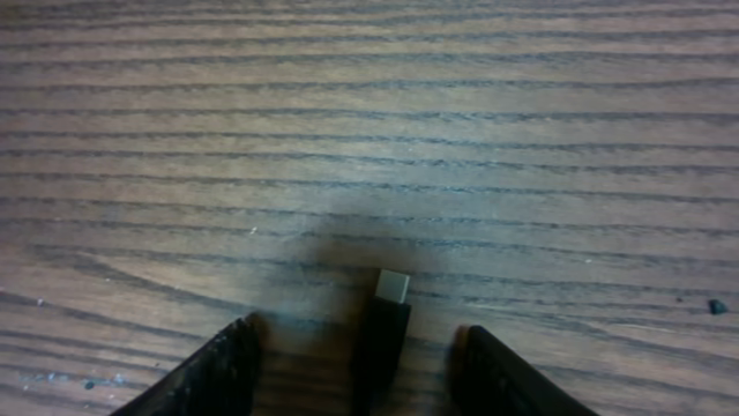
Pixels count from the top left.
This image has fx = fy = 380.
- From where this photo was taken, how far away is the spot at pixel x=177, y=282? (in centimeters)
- About 10.4 centimeters.
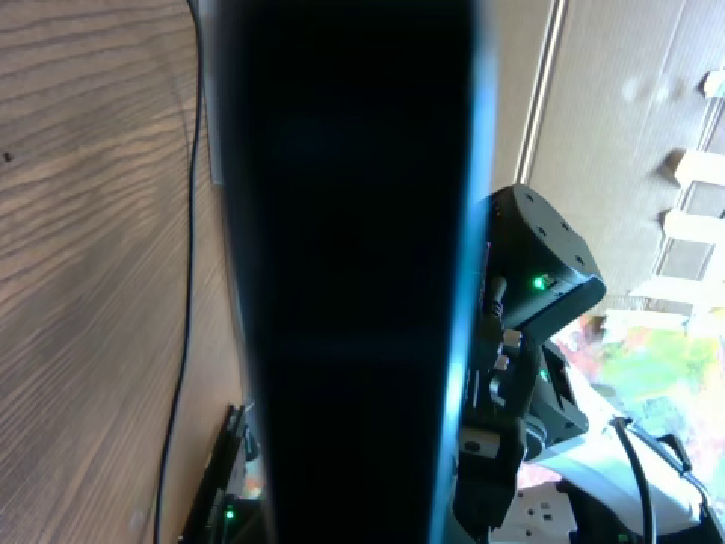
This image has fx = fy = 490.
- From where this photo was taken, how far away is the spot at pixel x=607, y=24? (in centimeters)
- About 78.0 centimeters.
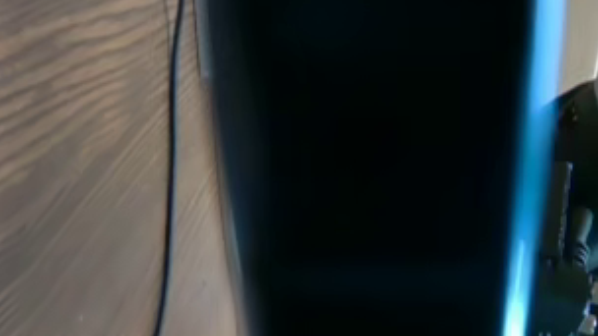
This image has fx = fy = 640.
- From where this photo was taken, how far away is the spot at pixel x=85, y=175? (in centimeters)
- About 32.5 centimeters.
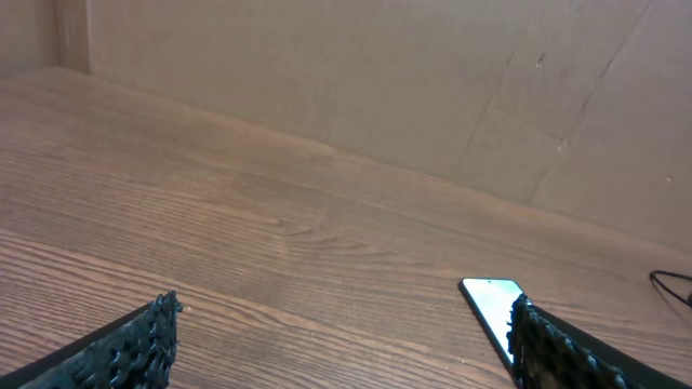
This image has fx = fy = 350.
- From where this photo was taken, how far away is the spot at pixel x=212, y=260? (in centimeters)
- About 32.8 centimeters.
